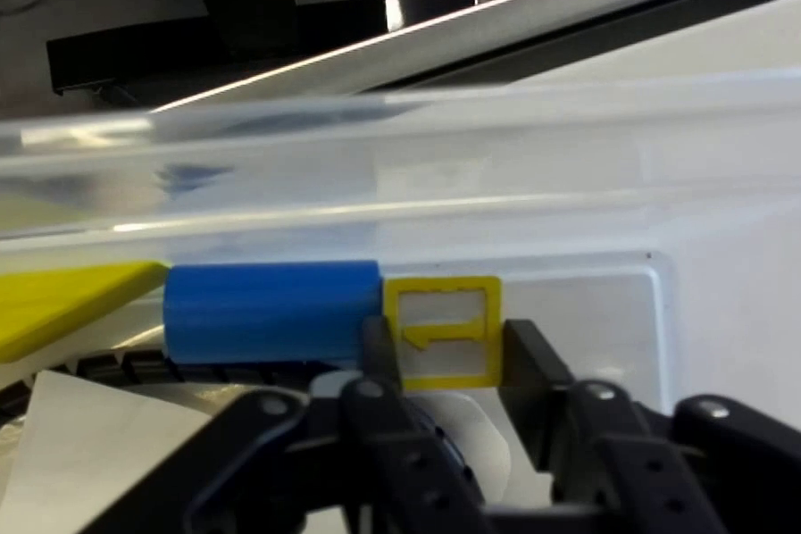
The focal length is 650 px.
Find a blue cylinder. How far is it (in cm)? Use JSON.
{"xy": [267, 312], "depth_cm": 17.7}
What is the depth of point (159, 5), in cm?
105.1
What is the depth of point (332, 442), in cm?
11.9
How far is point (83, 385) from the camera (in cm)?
20.1
